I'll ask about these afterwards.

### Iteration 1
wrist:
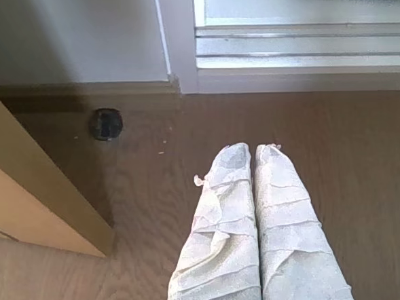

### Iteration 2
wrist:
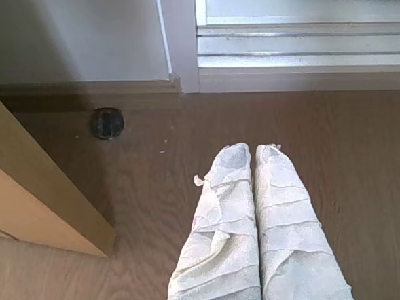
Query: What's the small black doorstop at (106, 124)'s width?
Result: 0.063 m
